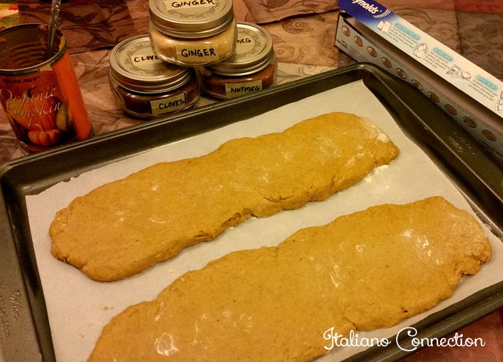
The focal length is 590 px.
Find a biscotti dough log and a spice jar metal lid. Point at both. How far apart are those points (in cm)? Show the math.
Biscotti dough log: pixel (213, 193), depth ≈ 47.8 cm
Spice jar metal lid: pixel (144, 68), depth ≈ 51.8 cm
Gap in the image plane ≈ 12.6 cm
Depth gap = 51.8 − 47.8 = 4.0 cm
Straight-line distance = √(gap in the image plane² + depth gap²) = √(12.6² + 4.0²) = 13.2 cm
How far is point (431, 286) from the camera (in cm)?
43.4
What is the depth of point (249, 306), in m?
0.420
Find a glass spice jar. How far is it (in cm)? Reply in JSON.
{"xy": [149, 80], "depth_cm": 50.7}
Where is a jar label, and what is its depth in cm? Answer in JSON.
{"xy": [197, 53], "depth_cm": 50.0}
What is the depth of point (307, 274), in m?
0.435
